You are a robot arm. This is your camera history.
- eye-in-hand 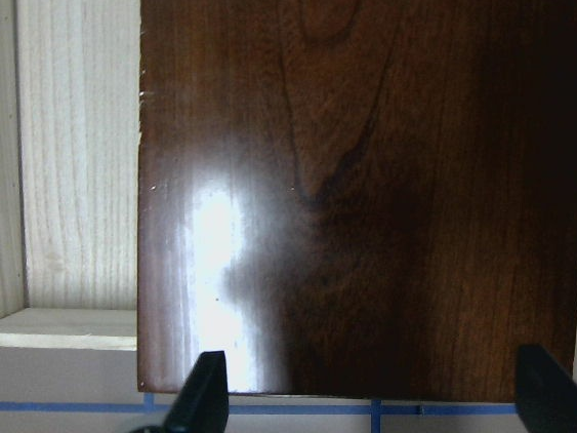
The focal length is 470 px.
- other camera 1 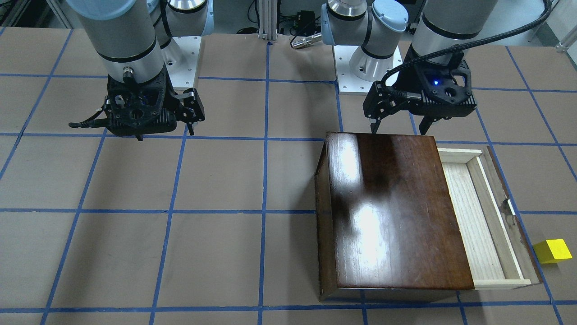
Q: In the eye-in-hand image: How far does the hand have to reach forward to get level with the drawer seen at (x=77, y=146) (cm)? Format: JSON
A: {"value_cm": 30.7}
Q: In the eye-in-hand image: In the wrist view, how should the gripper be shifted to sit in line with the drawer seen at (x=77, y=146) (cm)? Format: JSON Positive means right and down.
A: {"right_cm": -25.8, "down_cm": -6.6}
